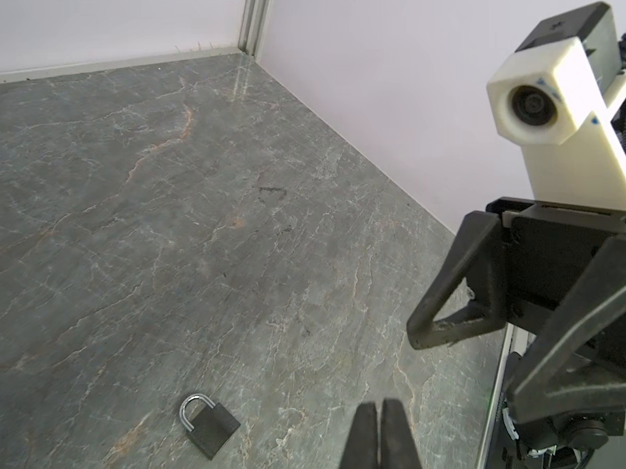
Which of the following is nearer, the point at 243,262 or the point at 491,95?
the point at 491,95

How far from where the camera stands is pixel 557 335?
0.105m

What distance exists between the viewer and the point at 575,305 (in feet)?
0.354

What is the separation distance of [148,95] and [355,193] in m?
0.340

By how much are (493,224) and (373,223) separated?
1.281 ft

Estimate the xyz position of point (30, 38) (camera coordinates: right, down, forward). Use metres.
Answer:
(-0.350, -0.234, 0.498)

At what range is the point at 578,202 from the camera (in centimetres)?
14.0

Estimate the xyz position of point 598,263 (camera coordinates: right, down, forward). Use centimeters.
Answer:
(11.0, 1.1, 11.2)

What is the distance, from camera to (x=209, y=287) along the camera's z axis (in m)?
0.400

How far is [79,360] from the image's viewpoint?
32.7 cm

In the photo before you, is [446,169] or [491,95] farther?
[446,169]

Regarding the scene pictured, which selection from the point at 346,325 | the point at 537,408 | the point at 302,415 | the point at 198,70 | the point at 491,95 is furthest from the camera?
the point at 198,70

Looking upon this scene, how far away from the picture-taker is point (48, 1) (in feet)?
1.599

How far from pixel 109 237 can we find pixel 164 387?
16.3cm

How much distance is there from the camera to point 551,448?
39.1 cm

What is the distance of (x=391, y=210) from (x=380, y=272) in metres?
0.140

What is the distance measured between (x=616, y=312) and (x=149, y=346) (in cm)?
36.2

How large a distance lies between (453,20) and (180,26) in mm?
470

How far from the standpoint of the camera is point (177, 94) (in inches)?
22.60

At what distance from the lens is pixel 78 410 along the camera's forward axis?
0.307 m

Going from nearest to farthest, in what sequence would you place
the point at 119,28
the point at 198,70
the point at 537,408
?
the point at 537,408
the point at 119,28
the point at 198,70

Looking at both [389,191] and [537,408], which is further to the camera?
[389,191]

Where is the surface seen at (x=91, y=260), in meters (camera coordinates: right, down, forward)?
(-0.214, 0.024, 0.381)
